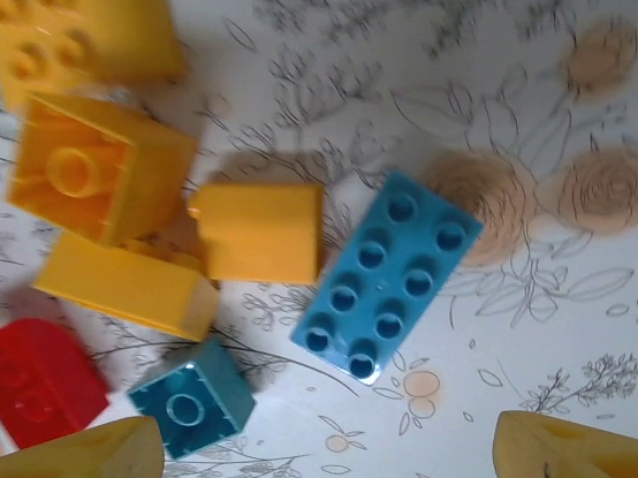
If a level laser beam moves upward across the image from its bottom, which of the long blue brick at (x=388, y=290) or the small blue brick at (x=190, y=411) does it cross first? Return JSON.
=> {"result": "the small blue brick"}
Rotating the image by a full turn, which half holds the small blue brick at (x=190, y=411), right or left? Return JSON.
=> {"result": "left"}
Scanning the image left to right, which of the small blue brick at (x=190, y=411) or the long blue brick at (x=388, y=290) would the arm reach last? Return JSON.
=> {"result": "the long blue brick"}
